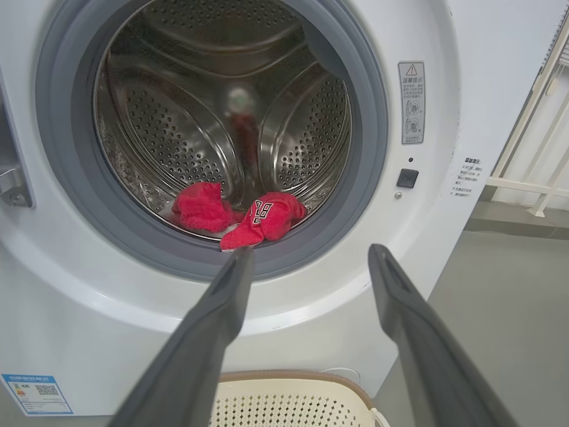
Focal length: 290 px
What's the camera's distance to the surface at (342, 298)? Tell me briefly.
397 mm, roughly.

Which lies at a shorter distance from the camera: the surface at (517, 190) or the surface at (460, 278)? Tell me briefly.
The surface at (460, 278), I think.

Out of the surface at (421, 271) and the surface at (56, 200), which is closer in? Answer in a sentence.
The surface at (56, 200) is closest.

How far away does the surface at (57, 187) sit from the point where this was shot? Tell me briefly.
298 mm.

